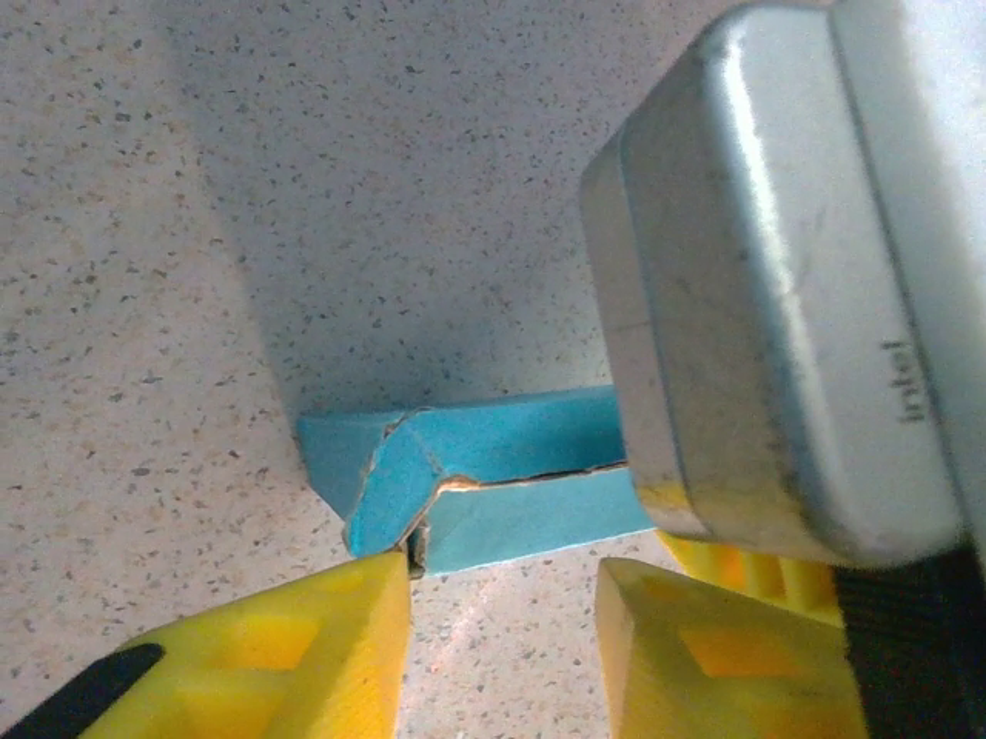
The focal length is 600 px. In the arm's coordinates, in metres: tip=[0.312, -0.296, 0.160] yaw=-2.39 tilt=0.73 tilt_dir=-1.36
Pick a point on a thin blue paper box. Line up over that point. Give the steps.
Thin blue paper box: pixel (518, 476)
Going straight down, the gripper lands at: (465, 570)
Gap right in the image ≈ 0.008 m
Gap up in the image ≈ 0.017 m
Image right, in the arm's axes = (cos(yaw), sin(yaw)) = (cos(-2.39), sin(-2.39)) = (-0.731, -0.683)
Image up, in the arm's axes = (-sin(yaw), cos(yaw)) = (0.683, -0.731)
Move = gap right × image right + gap up × image up = 0.008 × (-0.731, -0.683) + 0.017 × (0.683, -0.731) = (0.006, -0.018) m
Goal = tip + move = (0.312, -0.296) + (0.006, -0.018) = (0.318, -0.314) m
Distance to move = √(0.006² + (-0.018)²) = 0.019 m
Already lined up (within 0.02 m)? 0.019 < 0.02, so yes
